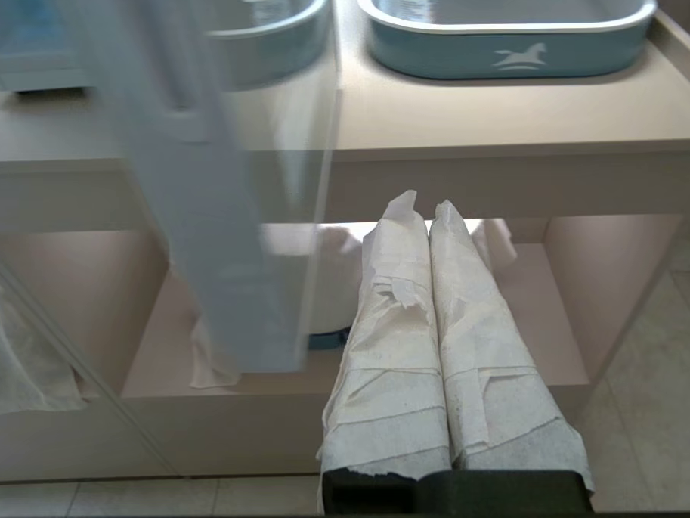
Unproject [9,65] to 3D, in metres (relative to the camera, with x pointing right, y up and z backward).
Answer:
(-0.353, 0.204, -0.546)

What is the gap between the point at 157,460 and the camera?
42.09 inches

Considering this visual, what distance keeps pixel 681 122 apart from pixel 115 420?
0.99 metres

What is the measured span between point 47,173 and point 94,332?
0.38m

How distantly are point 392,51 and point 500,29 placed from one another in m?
0.12

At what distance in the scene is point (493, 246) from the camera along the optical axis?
0.80m

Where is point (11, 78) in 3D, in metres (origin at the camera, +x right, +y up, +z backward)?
(-0.358, 0.194, -0.557)

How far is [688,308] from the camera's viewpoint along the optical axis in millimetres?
1331

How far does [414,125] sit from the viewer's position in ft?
1.62

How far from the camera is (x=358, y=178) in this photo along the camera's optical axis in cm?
49.7

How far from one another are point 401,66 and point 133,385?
69.9cm

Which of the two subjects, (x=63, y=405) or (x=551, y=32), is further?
(x=63, y=405)

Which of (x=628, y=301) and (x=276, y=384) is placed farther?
(x=276, y=384)

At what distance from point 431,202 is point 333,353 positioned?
462 millimetres

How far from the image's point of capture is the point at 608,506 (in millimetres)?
1019

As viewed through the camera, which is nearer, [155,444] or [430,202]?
[430,202]

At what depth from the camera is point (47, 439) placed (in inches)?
39.08

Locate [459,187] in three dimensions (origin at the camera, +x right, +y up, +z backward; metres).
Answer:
(0.118, 0.073, -0.500)

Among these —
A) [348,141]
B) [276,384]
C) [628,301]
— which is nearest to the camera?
[348,141]

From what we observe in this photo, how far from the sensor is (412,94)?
0.54m

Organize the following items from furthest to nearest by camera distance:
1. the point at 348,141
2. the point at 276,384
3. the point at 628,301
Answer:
the point at 276,384, the point at 628,301, the point at 348,141

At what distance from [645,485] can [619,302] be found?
63.7 centimetres

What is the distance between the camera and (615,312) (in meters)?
0.70
